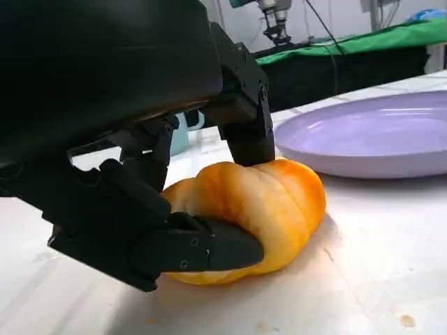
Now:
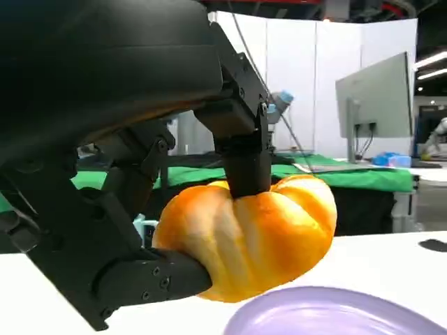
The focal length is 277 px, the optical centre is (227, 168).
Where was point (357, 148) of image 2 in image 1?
[382, 19]
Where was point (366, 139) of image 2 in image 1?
[392, 5]
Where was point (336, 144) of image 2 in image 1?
[357, 23]
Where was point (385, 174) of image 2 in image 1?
[417, 26]
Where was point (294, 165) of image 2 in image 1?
[313, 43]
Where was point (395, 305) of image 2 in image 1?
[433, 93]
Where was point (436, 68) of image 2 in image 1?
out of view
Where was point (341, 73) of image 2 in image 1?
out of view
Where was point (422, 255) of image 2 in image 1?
out of view
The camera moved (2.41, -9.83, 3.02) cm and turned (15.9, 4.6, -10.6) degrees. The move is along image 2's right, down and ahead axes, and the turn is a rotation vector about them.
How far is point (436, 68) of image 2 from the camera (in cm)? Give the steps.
Same point in image 1: out of view, so can't triangulate
Depth ~ 413.7 cm
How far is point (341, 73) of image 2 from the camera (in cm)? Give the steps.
Same point in image 1: out of view, so can't triangulate
Depth ~ 212.7 cm
